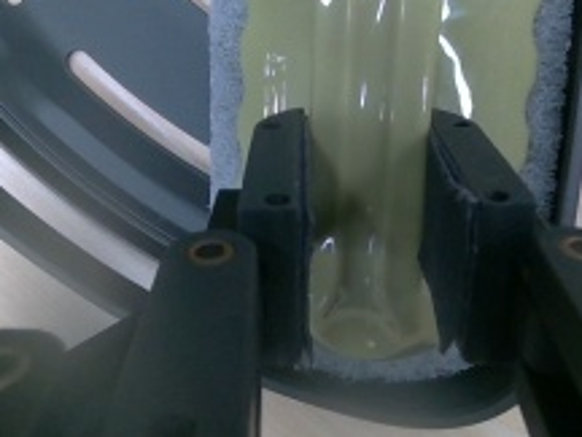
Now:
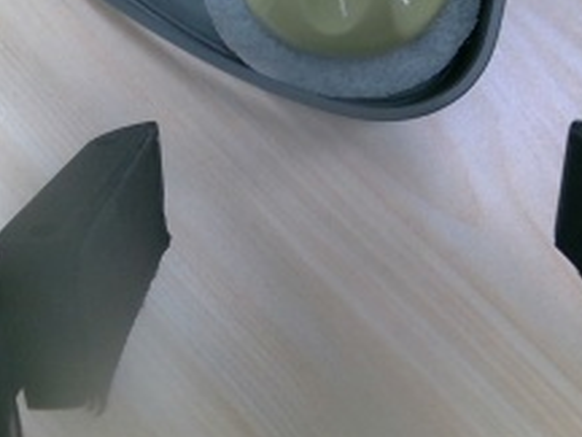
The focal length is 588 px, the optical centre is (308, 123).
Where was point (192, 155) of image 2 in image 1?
hidden
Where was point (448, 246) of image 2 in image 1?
out of view
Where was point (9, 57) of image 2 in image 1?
[39, 295]
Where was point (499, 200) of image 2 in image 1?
hidden
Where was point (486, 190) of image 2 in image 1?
hidden
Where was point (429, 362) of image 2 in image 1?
out of view
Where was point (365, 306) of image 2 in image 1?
out of view
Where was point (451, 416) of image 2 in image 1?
out of view
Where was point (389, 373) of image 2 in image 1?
out of view
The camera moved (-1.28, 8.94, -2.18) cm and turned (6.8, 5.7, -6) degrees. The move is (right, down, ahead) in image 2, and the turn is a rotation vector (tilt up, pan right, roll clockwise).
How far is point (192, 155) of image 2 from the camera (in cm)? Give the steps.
Match in image 1: hidden, so can't triangulate
Depth ≈ 19.6 cm
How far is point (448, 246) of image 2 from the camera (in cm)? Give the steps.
Match in image 1: out of view, so can't triangulate
Depth ≈ 19.4 cm
